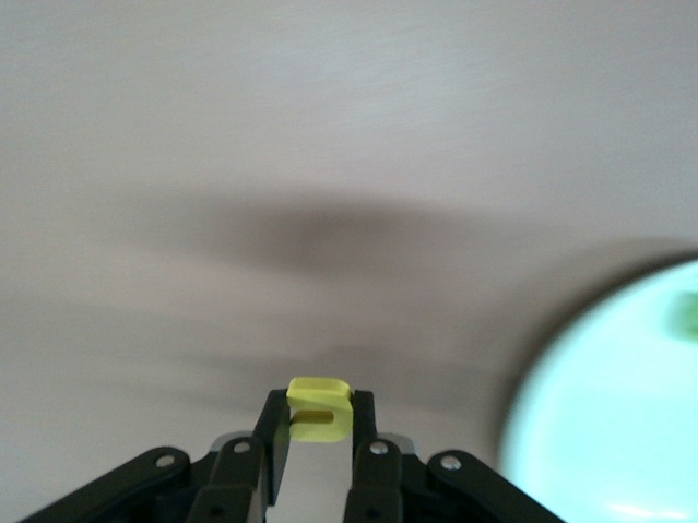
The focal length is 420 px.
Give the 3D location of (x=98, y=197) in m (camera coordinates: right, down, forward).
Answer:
(-0.118, -0.031, 0.199)

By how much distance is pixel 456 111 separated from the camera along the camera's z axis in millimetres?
185

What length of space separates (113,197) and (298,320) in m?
0.106

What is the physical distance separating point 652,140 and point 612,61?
0.128 ft

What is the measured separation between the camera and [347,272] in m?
0.204

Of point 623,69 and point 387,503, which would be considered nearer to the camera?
point 387,503

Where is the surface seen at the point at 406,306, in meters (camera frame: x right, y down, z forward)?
(0.028, 0.022, 0.207)

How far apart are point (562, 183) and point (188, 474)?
0.184m

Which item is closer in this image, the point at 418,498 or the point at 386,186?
the point at 418,498

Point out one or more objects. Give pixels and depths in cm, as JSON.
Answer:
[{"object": "green plate", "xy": [612, 415], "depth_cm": 21.0}]

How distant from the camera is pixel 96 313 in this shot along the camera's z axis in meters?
0.214

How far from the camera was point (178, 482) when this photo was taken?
10.5 centimetres

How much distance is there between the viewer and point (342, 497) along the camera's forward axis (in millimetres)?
236

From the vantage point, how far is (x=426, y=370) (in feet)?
0.704

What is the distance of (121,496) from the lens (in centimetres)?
9.4

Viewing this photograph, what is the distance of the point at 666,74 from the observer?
178mm

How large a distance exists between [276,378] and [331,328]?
0.041 m

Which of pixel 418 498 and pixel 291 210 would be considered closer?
pixel 418 498
